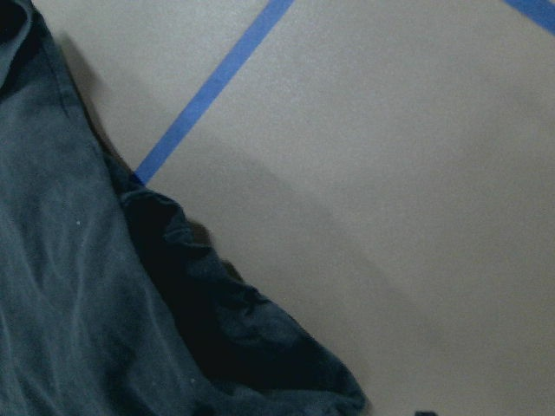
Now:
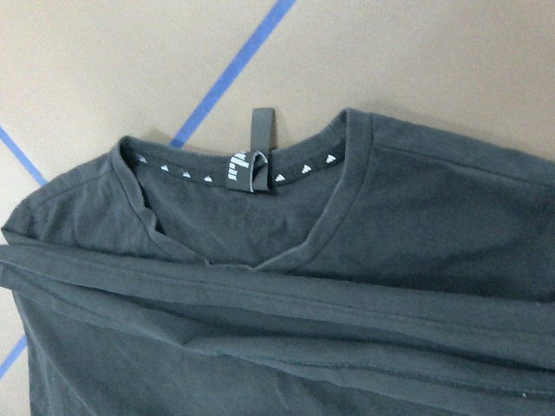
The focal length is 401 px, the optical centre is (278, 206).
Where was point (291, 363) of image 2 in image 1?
out of view
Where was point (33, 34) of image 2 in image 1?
out of view
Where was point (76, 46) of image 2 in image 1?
out of view
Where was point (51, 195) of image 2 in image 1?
out of view
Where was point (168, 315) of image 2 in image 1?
out of view
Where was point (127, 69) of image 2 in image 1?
out of view
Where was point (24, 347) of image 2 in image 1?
out of view
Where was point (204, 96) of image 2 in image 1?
hidden
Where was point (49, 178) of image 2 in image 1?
out of view
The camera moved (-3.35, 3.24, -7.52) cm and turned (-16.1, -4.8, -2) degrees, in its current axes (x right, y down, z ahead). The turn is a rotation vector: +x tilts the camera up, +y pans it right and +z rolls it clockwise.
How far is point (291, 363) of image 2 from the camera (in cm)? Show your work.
Match in image 1: out of view, so can't triangulate
Estimated depth ≈ 30.3 cm
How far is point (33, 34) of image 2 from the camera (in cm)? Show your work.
Match in image 1: out of view, so can't triangulate
Estimated depth ≈ 34.0 cm
